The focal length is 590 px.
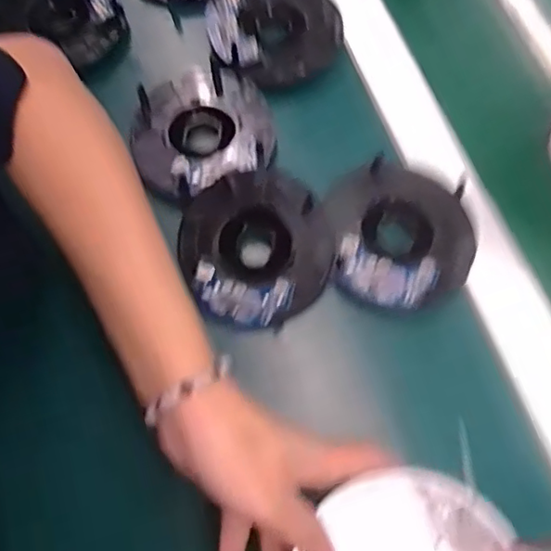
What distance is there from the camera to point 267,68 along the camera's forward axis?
442mm

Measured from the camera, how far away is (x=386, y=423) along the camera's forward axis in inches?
15.02

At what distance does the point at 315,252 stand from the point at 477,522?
181 mm

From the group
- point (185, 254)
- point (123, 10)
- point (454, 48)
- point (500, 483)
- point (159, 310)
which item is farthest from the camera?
point (454, 48)

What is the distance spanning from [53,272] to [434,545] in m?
0.262

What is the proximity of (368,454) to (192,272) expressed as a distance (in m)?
0.165

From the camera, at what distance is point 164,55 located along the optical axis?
45.7 centimetres

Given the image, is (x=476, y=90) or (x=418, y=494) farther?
(x=476, y=90)

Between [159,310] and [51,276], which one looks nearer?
[159,310]

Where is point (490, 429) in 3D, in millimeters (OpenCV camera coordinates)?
(129, 93, 367)

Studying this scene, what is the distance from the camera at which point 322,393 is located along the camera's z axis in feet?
1.268

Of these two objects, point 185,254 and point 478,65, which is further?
point 478,65

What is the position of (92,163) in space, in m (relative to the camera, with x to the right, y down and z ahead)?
(-0.092, -0.056, 0.294)

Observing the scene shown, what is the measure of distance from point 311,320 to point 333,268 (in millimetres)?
38

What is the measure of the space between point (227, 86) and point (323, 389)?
0.234 m

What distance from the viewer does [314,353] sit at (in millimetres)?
394

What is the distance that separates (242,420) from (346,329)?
14.7 centimetres

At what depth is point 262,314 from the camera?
389mm

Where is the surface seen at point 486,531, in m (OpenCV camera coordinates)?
(0.104, 0.127, 0.304)

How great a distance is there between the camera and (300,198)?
39.4 centimetres

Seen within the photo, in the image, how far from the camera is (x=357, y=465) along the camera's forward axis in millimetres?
299

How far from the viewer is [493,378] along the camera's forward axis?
37.2cm

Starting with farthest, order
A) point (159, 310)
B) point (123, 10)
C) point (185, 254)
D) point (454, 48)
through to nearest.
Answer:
point (454, 48) > point (123, 10) > point (185, 254) > point (159, 310)
